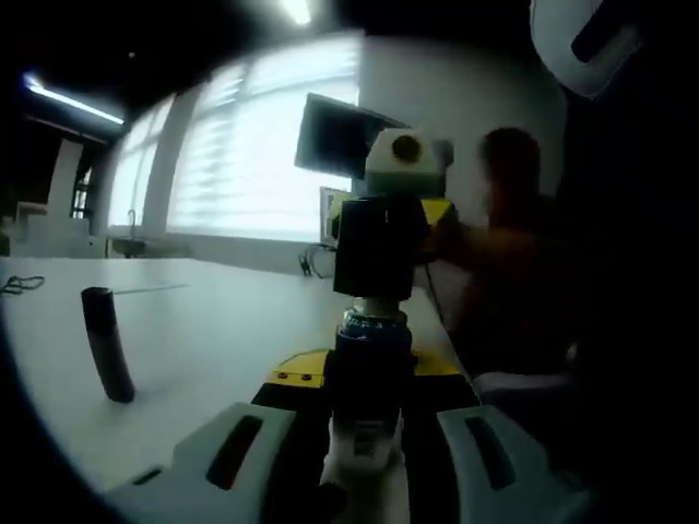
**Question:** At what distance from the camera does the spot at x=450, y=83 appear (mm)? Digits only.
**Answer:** 1225

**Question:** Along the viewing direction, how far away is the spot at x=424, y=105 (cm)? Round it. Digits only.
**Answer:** 125

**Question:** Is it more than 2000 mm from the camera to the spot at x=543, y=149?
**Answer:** No.

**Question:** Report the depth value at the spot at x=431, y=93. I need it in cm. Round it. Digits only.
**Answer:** 125

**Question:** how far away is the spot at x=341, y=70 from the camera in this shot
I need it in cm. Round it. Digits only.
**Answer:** 141

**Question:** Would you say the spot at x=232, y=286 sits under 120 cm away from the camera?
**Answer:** Yes.

